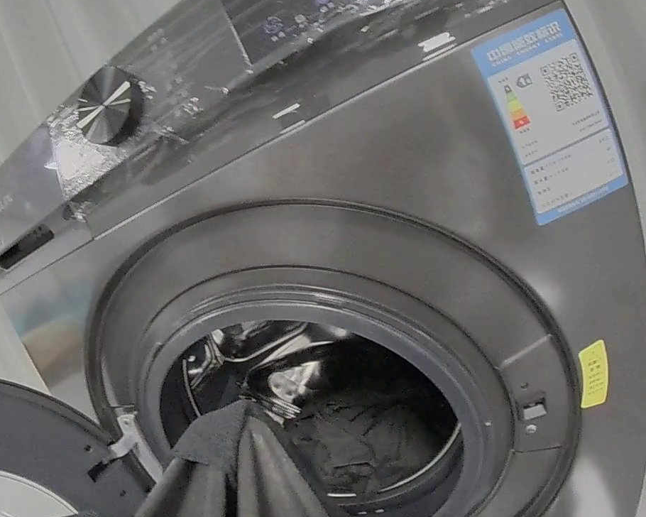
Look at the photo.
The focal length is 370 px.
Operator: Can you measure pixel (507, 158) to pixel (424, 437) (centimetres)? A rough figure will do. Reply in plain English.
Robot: Just about 40 centimetres.
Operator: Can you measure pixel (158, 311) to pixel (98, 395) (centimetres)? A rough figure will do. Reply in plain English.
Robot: Just about 16 centimetres.
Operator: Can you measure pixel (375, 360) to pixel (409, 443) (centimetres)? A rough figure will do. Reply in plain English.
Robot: Just about 14 centimetres.
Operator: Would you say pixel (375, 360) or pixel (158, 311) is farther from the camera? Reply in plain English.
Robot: Probably pixel (375, 360).
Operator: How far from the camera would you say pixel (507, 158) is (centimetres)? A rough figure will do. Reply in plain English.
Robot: Close to 21 centimetres.
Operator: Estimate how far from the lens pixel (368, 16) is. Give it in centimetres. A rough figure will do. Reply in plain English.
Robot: Depth: 19 centimetres.
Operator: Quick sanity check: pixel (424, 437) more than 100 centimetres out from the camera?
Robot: No
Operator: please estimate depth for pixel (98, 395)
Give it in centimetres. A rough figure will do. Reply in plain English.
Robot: It's 35 centimetres away.
